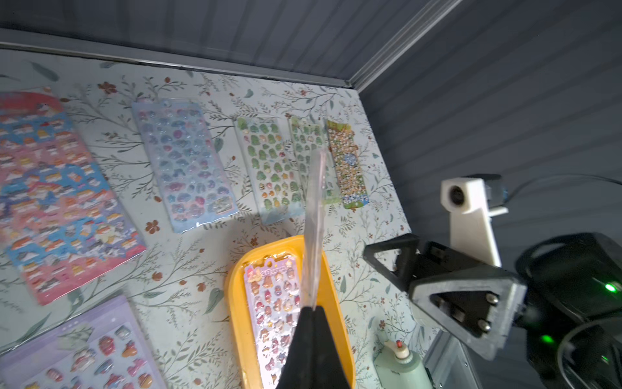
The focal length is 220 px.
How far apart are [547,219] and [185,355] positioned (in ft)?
2.322

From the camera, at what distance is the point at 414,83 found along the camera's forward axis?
0.601 m

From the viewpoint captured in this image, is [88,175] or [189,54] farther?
[189,54]

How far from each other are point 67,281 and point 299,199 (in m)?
0.325

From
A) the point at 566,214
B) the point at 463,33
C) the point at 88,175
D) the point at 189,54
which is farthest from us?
the point at 463,33

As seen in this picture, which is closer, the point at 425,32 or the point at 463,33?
the point at 463,33

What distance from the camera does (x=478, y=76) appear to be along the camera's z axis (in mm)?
499

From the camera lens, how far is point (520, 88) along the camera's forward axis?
0.455 m

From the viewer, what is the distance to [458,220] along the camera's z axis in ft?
0.714

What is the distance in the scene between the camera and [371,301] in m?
0.484

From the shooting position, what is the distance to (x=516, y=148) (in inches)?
18.83

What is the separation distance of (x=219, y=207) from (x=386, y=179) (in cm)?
48.8

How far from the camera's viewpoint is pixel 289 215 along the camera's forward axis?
0.420m

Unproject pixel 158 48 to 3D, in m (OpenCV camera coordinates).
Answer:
(-0.262, -0.234, 0.374)

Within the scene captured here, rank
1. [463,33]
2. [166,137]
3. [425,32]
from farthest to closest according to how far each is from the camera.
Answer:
[425,32] → [463,33] → [166,137]

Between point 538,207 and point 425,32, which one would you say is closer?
point 538,207

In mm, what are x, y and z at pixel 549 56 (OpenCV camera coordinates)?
(460, -248, 419)

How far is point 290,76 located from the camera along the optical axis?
0.550m

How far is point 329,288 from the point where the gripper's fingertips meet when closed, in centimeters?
27.6

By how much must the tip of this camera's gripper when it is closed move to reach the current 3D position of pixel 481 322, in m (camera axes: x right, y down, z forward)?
(0.133, 0.042, 0.073)

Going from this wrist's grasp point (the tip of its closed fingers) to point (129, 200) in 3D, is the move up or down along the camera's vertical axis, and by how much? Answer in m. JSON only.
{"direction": "up", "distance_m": 0.043}

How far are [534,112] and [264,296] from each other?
0.624 meters

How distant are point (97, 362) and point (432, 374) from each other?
0.655 m

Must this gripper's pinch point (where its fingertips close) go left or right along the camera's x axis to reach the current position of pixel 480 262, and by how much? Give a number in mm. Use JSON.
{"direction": "right", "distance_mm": 151}

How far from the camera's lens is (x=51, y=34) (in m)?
0.298

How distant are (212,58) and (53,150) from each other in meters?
0.293

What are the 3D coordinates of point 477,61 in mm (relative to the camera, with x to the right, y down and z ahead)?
(380, -283, 495)
